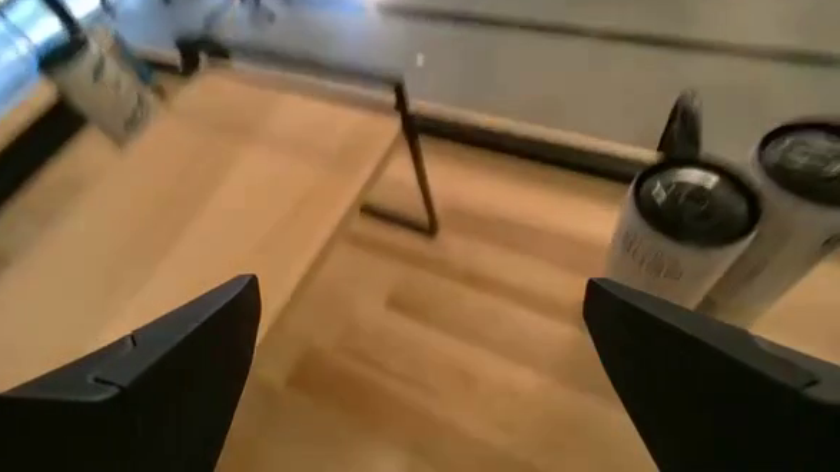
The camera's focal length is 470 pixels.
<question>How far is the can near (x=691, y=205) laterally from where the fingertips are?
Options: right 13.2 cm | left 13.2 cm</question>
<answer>right 13.2 cm</answer>
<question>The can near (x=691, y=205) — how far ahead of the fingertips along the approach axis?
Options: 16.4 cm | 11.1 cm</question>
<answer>11.1 cm</answer>
